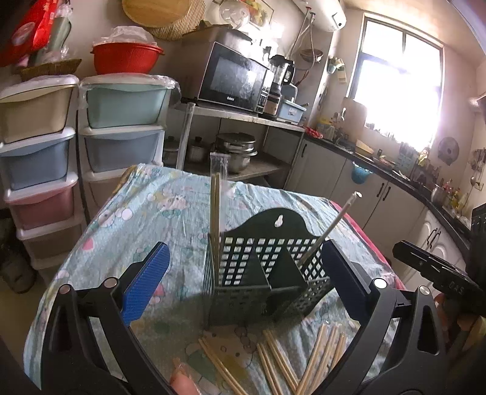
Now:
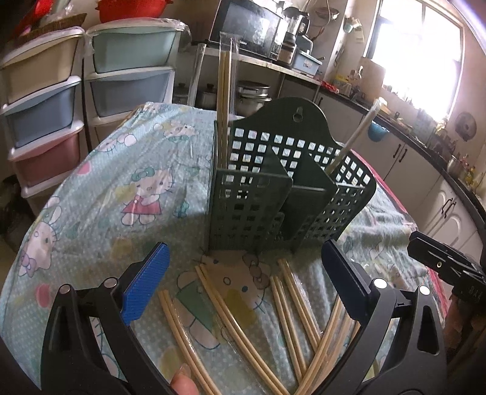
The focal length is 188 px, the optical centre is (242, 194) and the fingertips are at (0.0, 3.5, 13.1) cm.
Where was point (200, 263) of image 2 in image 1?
[202, 336]
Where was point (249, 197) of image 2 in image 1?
[238, 299]
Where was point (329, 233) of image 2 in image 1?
[306, 305]
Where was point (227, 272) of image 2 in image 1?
[223, 342]
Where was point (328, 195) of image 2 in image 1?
[300, 289]
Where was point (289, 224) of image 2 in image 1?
[272, 303]
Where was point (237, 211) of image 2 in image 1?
[230, 305]
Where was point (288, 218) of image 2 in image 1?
[270, 301]
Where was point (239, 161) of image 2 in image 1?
[229, 259]
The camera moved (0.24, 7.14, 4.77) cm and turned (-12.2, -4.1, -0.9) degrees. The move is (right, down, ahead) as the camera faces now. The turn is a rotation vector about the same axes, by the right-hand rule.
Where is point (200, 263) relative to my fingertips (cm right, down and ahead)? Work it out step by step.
In image 1: (202, 336)
Lens distortion: too large to triangulate
Depth ≈ 18.3 cm
Right of the camera ≈ -4.3 cm
Down from the camera ≈ 7.2 cm
Offset = (right, down, depth) − fingertips = (-4.3, 7.2, 18.3) − (0.0, 3.5, 13.1) = (-4.3, 3.7, 5.2) cm
Between the fingers? no
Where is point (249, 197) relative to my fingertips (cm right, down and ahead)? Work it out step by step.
In image 1: (238, 299)
Lens distortion: too large to triangulate
Depth ≈ 15.5 cm
Right of the camera = (x − centre x) × depth ÷ focal length = (249 − 242) × 15.5 ÷ 188 = 0.6 cm
Down from the camera = (y − centre y) × depth ÷ focal length = (197 − 194) × 15.5 ÷ 188 = 0.2 cm
Offset = (right, down, depth) − fingertips = (0.6, 0.2, 15.5) − (0.0, 3.5, 13.1) = (0.6, -3.3, 2.4) cm
Between the fingers? no
